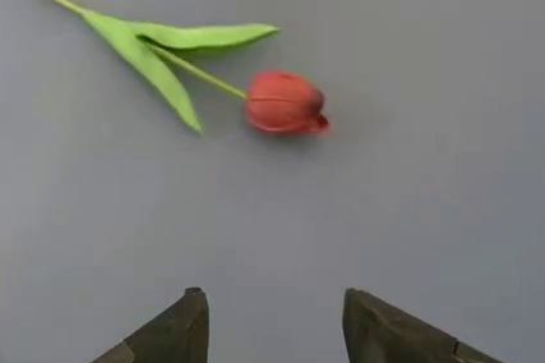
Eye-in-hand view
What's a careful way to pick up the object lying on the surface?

Grip it gently by the stem so the petals don't get squashed.

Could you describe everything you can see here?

A red tulip with a green stem and long green leaves lies on a plain grey surface near the top of the view. Two dark gripper fingers reach in from the bottom edge, and they are not holding anything.

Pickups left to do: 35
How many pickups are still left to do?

There are 35 pickups left to do.

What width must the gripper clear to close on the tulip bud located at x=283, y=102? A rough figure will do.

0.04 m

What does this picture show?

It shows a single red tulip lying on a smooth grey surface, with two dark gripper fingers at the bottom.

